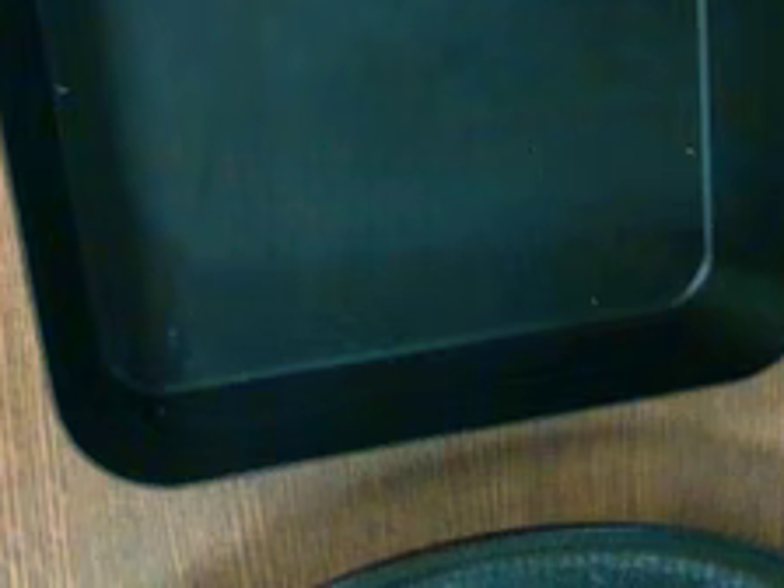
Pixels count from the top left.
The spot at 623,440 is 0.000 metres above the table.
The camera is 0.289 metres above the table.
